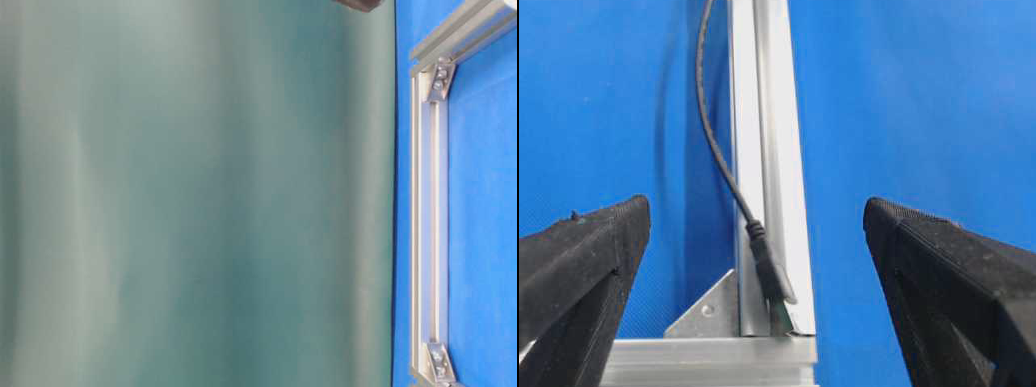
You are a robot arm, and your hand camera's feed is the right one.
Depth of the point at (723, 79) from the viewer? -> 0.345m
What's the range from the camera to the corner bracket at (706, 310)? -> 0.263m
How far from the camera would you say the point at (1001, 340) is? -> 0.086m
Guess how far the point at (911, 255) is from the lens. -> 0.124m
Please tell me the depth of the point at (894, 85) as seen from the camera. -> 0.365m
